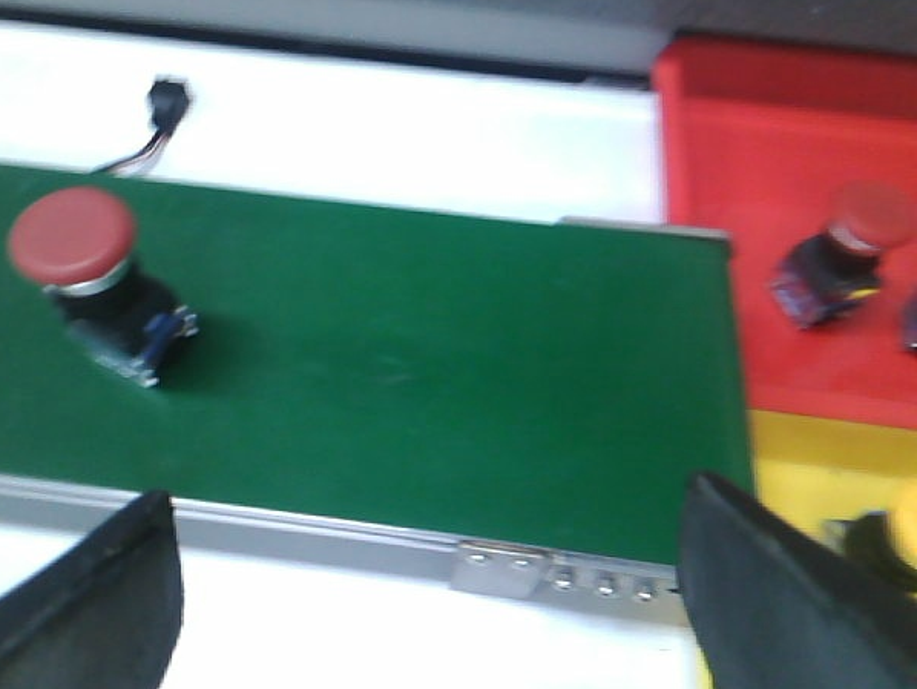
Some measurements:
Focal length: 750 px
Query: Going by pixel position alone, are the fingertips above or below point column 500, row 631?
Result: Above
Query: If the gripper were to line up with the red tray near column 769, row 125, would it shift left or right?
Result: Right
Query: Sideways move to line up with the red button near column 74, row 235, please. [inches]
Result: 4.6 inches left
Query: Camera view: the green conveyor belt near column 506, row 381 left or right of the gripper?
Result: Right
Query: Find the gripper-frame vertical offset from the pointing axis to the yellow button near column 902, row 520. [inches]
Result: 3.4 inches down
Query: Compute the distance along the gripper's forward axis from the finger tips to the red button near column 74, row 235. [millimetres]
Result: 142 millimetres
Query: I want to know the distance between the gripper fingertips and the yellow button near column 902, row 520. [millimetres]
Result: 230 millimetres
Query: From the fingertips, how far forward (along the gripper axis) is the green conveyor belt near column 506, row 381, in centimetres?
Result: 18.0 centimetres
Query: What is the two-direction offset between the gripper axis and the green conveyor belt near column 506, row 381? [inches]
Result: 1.2 inches right, 2.1 inches down
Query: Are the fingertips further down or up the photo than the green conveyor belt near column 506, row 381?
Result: Down
